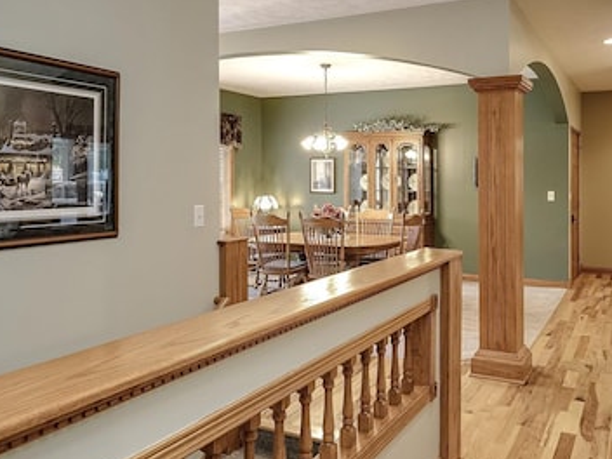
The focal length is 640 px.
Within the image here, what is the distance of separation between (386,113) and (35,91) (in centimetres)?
700

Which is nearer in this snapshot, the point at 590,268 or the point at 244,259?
the point at 244,259

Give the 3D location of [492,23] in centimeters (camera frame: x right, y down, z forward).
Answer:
(124, -135, 425)

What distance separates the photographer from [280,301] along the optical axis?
5.37 ft

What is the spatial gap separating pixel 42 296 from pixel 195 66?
135cm

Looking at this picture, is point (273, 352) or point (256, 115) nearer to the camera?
point (273, 352)

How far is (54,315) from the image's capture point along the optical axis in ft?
8.07

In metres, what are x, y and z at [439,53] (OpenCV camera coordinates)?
(0.92, -1.20, 4.44)

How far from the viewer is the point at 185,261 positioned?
10.3 feet

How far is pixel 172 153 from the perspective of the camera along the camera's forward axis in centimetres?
305

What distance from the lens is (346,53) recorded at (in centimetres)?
484

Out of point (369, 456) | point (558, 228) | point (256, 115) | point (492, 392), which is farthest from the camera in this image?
point (256, 115)

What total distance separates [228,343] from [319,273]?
4.64 m

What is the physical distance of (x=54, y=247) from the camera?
2471 millimetres

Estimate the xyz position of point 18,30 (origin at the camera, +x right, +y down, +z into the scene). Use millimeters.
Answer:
(-970, -669, 2349)

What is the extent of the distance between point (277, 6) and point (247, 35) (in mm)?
725

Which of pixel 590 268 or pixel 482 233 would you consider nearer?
pixel 482 233

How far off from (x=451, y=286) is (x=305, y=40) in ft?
9.42

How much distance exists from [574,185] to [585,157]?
66 cm

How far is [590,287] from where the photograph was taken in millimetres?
7605

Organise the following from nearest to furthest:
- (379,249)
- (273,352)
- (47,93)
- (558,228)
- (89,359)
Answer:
(89,359), (273,352), (47,93), (379,249), (558,228)

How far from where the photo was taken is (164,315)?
2989mm

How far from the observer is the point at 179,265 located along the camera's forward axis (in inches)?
122
